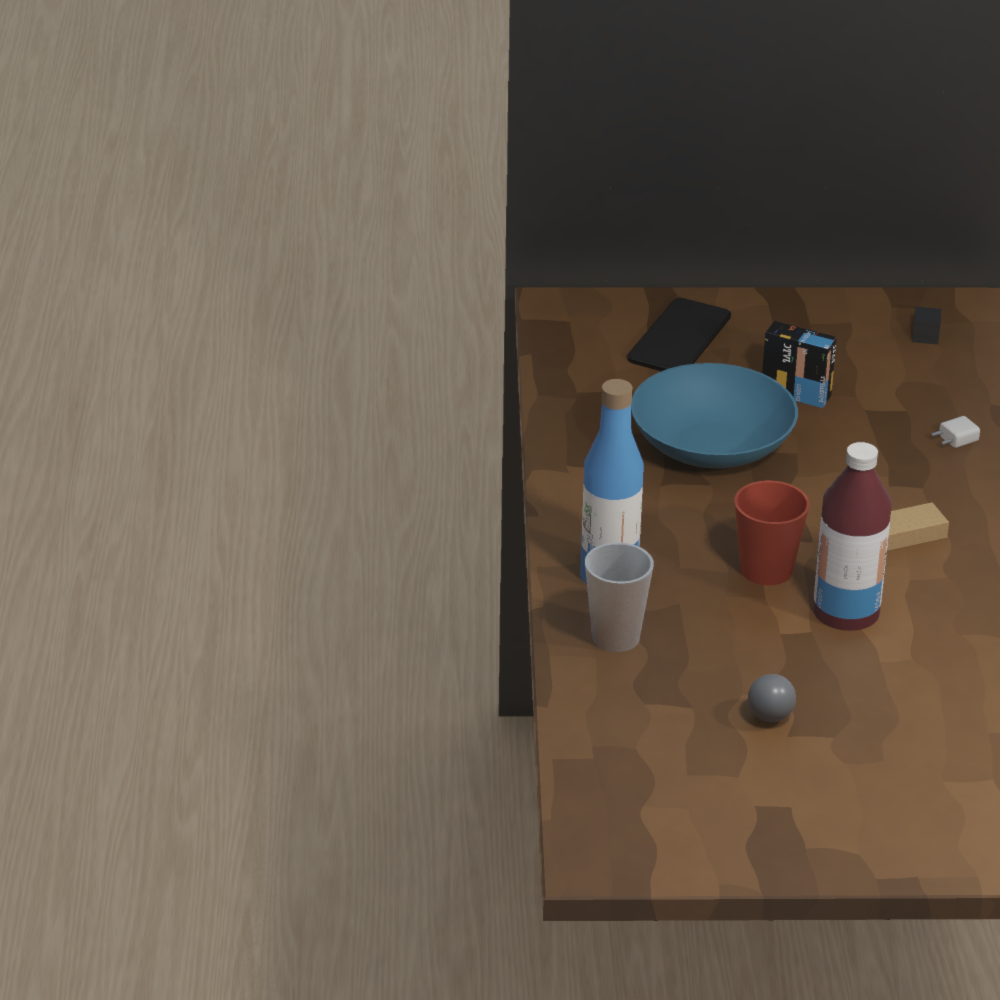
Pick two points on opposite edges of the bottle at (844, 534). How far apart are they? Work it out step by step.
Actual span ≈ 6.6 cm
Edge pixels: (820, 532), (887, 539)
Apparent span = √((887 - 820)² + (539 - 532)²) = 67 px
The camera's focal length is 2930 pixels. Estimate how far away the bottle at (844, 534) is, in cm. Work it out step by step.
Distance from the camera = focal length · actual span / apparent span = 2930 · 6.6 / 67 = 288.6 cm
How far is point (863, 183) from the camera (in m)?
3.51
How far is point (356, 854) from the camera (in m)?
3.74
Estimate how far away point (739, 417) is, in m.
3.27
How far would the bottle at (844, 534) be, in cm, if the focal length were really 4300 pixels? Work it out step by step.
Distance from the camera = focal length · actual span / apparent span = 4300 · 6.6 / 67 = 423.6 cm
